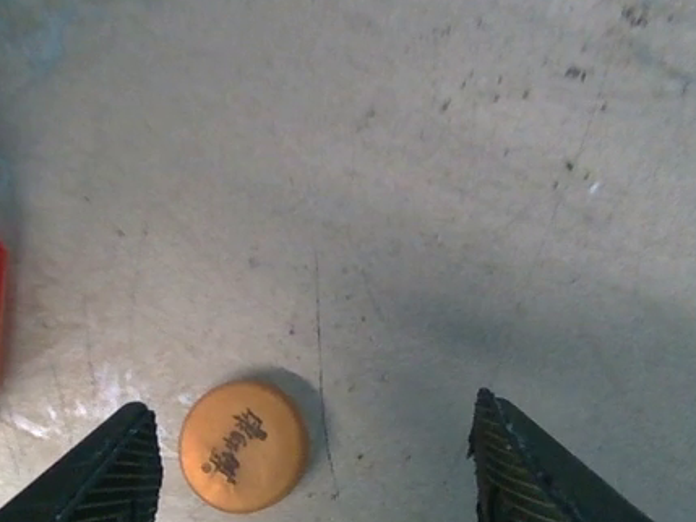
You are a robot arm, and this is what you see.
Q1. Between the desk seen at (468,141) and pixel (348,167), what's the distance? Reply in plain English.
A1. Best guess: 3.4 cm.

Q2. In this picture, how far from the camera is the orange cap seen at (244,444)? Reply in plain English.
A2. The camera is 14.7 cm from the orange cap seen at (244,444).

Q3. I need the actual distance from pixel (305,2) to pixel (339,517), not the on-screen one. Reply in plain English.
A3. Roughly 14.2 cm in a straight line.

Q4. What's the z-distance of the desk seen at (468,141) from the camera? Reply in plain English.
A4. Maybe 17.5 cm.

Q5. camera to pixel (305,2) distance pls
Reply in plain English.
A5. Close to 18.5 cm.

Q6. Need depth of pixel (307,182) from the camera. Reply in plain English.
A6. Pixel (307,182) sits about 17.3 cm away.

